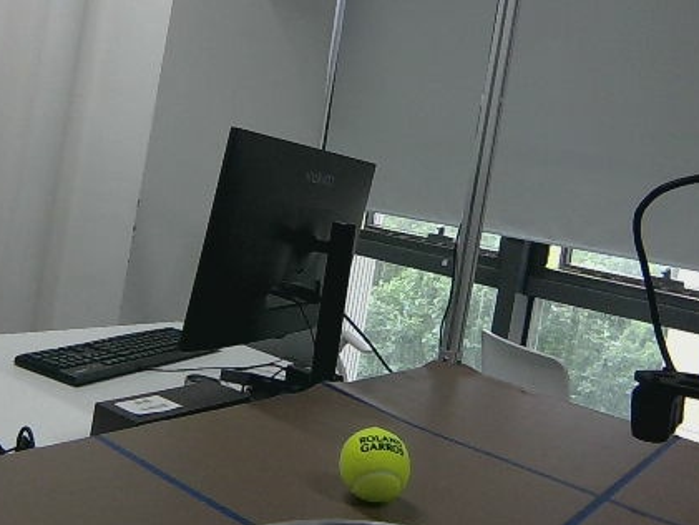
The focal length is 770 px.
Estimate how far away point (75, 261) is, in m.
2.577
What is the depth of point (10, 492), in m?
0.637
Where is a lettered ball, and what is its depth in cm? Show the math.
Location: (374, 457)
Opposite edges: (339, 465), (409, 465)
Size in the image = 409 − 339 = 70 px
Real size ≈ 6.6 cm
Depth = focal length × real size / size in the image = 770 × 6.6 / 70 = 72.6 cm
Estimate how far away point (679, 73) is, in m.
2.433
